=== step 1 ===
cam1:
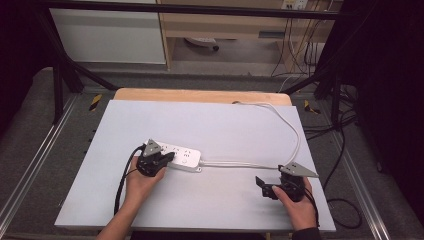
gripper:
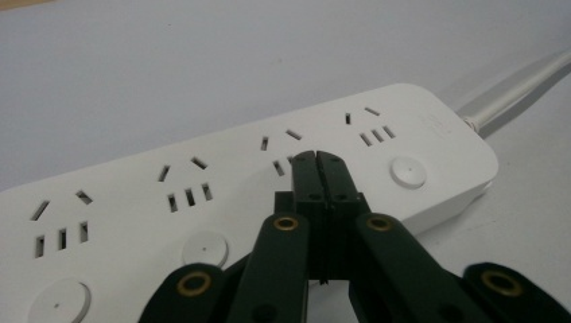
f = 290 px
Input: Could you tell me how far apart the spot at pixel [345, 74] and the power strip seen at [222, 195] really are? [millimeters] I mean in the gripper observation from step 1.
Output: 143 mm
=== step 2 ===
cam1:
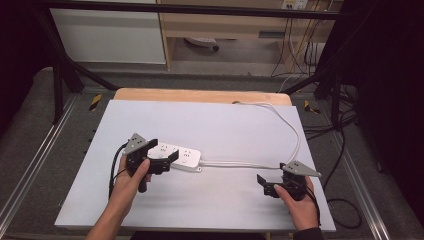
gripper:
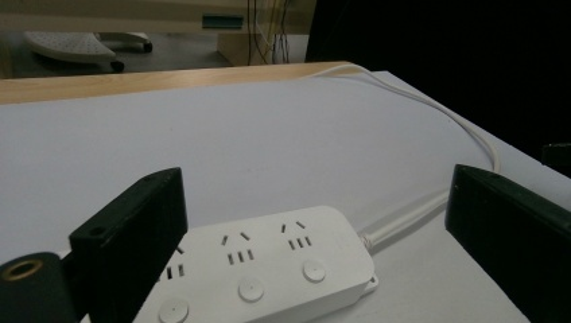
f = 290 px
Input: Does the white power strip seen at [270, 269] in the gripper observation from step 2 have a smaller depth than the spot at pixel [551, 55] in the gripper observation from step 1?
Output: yes
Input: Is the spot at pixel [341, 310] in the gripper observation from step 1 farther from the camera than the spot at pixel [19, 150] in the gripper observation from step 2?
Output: no
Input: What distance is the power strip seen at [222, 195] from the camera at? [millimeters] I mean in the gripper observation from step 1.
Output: 110 mm
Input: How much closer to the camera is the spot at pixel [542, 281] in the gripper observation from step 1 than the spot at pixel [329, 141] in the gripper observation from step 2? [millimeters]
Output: 237 mm
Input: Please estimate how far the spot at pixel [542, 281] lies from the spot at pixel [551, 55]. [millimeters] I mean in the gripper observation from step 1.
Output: 211 mm
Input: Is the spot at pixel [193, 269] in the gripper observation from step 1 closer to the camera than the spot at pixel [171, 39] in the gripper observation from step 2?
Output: yes
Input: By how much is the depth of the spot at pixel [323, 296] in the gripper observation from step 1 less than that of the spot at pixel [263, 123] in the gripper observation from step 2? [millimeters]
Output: 257 mm
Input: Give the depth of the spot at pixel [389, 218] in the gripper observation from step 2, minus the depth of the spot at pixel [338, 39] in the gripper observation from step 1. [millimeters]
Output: 43 mm
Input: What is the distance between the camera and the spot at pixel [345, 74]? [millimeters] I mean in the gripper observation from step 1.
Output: 211 mm
